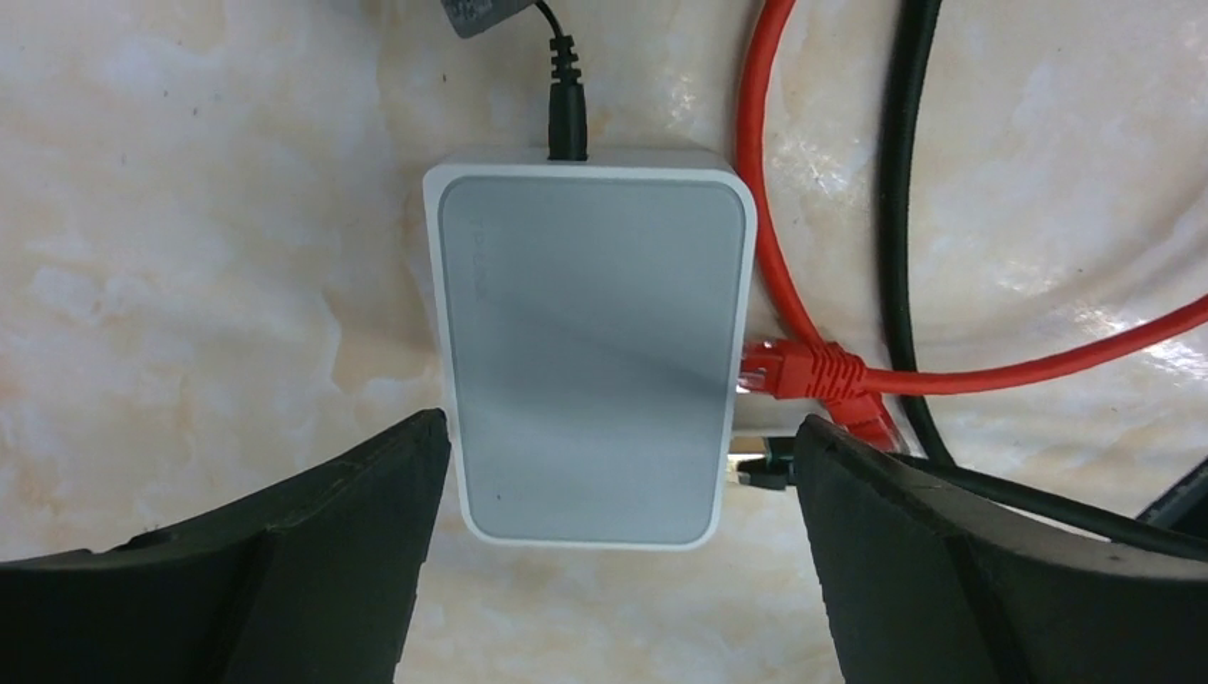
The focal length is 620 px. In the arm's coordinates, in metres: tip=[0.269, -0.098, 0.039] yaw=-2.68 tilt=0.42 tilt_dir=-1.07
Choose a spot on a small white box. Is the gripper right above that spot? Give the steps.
Small white box: at (593, 252)
Where the gripper would land: (614, 419)
Gap right in the image ≈ -0.005 m
Gap up in the image ≈ 0.042 m
Image right, in the arm's axes = (cos(yaw), sin(yaw)) = (cos(-2.68), sin(-2.68)) = (-0.895, -0.445)
Image up, in the arm's axes = (-sin(yaw), cos(yaw)) = (0.445, -0.895)
Move = gap right × image right + gap up × image up = -0.005 × (-0.895, -0.445) + 0.042 × (0.445, -0.895) = (0.023, -0.035) m
New position = tip + move = (0.269, -0.098) + (0.023, -0.035) = (0.292, -0.133) m
Length of the move = √(0.023² + (-0.035)²) = 0.042 m
Lined up (within 0.02 m)? 0.042 ≥ 0.02, so no
